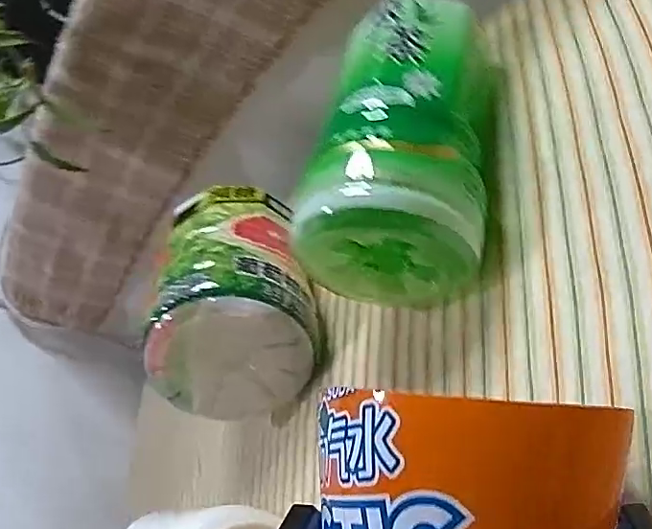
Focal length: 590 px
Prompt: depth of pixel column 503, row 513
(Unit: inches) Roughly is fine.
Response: approximately 3 inches

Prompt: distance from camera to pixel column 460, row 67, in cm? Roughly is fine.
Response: approximately 20 centimeters

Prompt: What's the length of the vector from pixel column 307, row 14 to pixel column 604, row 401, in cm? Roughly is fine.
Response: approximately 26 centimeters

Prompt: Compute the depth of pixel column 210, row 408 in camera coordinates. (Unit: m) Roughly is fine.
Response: approximately 0.27 meters

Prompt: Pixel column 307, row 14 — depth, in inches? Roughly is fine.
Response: approximately 12 inches

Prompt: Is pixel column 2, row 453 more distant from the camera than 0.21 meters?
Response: yes

